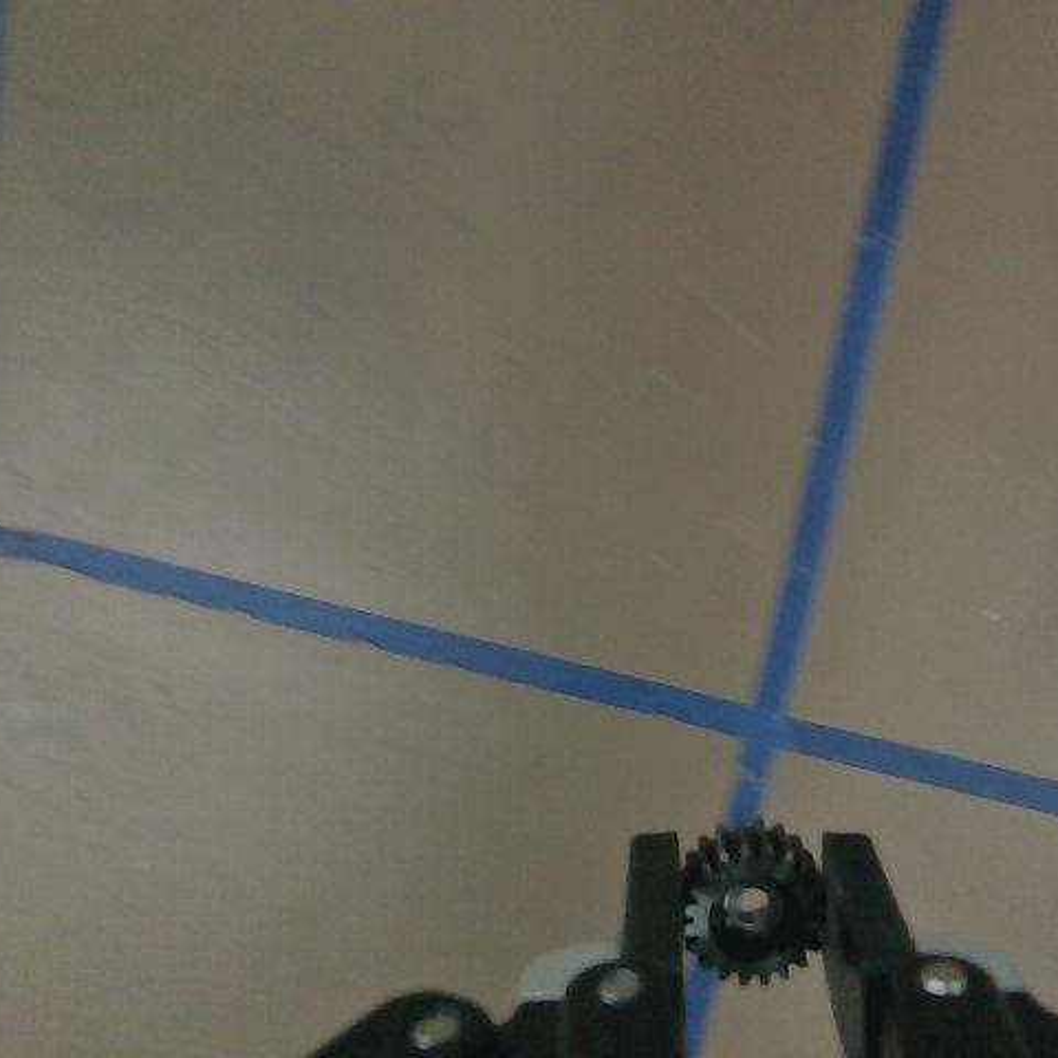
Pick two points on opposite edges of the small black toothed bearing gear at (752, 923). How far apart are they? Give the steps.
Physical span ≈ 2.1 cm
Endpoints: (752, 825), (752, 979)
Span in pixels = 979 - 825 = 154 px
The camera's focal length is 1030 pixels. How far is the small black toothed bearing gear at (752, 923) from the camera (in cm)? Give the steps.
Depth = focal length * physical span / span in pixels = 1030 * 2.1 / 154 = 14.0 cm
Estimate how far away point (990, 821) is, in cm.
29.6
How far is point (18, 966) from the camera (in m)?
0.315
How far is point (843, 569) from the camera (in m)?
0.285
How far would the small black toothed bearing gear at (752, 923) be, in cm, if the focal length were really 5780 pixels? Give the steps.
Depth = focal length * physical span / span in pixels = 5780 * 2.1 / 154 = 78.8 cm
